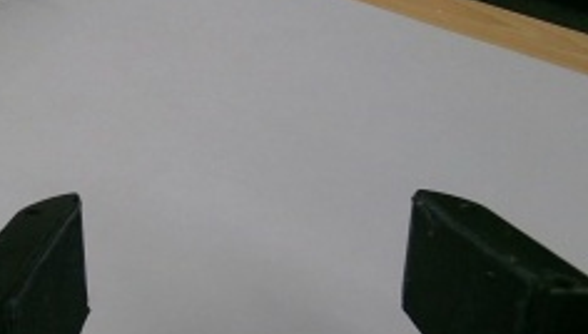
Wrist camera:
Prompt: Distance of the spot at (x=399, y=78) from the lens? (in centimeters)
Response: Approx. 31.7 cm.

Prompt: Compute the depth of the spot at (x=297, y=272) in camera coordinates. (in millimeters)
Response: Approx. 229 mm.

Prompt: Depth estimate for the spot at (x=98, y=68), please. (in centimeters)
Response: Approx. 29.2 cm.

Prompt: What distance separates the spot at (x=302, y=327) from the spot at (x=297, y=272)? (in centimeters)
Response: Approx. 2.4 cm.

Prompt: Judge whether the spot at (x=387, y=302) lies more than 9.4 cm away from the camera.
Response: Yes.

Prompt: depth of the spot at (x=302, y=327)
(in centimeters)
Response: Approx. 21.3 cm.

